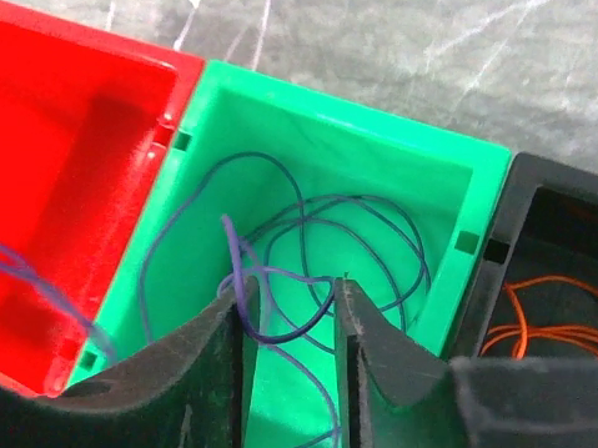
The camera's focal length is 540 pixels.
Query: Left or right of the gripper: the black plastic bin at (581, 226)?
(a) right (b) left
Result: (a) right
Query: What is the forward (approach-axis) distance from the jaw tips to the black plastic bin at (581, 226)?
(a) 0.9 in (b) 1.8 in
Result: (b) 1.8 in
